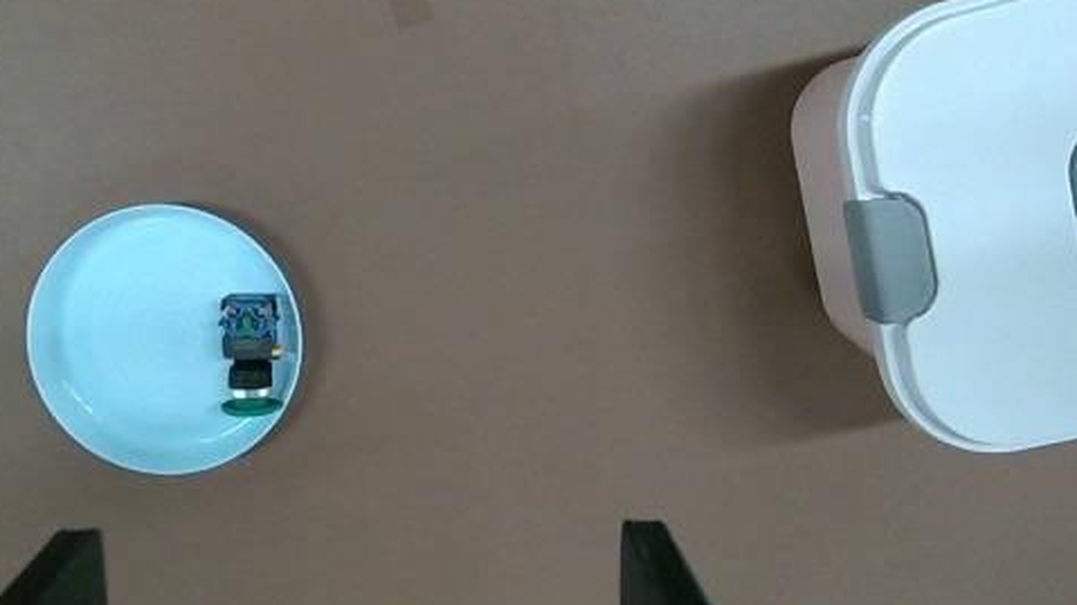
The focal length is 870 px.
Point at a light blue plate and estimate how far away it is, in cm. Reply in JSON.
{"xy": [124, 336], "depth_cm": 59.8}
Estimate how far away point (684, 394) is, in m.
0.60
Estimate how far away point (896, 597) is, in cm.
61.5
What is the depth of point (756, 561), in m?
0.61
